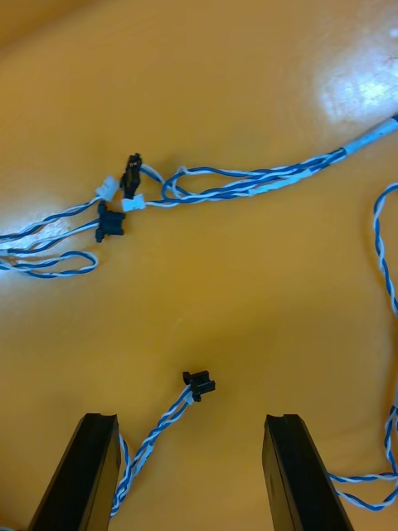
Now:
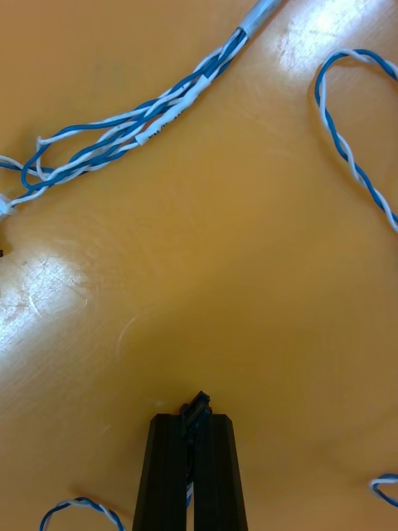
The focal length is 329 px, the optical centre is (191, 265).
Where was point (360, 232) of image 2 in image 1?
[369, 304]
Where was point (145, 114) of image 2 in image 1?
[260, 178]
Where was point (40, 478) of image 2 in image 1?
[82, 397]
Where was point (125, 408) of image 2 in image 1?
[165, 368]
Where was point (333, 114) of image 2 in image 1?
[381, 221]
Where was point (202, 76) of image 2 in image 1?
[308, 169]
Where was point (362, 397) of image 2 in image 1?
[330, 414]
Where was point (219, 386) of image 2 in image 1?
[236, 374]
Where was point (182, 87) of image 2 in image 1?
[292, 170]
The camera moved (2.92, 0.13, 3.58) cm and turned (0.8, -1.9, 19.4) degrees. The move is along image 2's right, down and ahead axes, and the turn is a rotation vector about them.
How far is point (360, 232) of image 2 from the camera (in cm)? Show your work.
In image 1: (369, 304)
Lens distortion: small
Corrected for the turn = (369, 304) rotated by (-0.8, 1.9, -19.4) degrees = (387, 245)
Parallax in x = 387 − 360 = 27 px
Pixels from centre = 387 − 191 = 196 px
Depth = (focal length × move right − pixels from centre × move ahead) / parallax = (329 × 2.92 − 196 × 3.58) / 27 = (960.68 − 701.68) / 27 = 259 / 27 = 9.6 cm
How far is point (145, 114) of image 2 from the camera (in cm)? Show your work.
In image 1: (260, 178)
Lens distortion: small
Corrected for the turn = (260, 178) rotated by (-0.8, 1.9, -19.4) degrees = (239, 163)
Parallax in x = 239 − 145 = 94 px
Pixels from centre = 239 − 191 = 48 px
Depth = (focal length × move right − pixels from centre × move ahead) / parallax = (329 × 2.92 − 48 × 3.58) / 94 = (960.68 − 171.84) / 94 = 788.84 / 94 = 8.4 cm
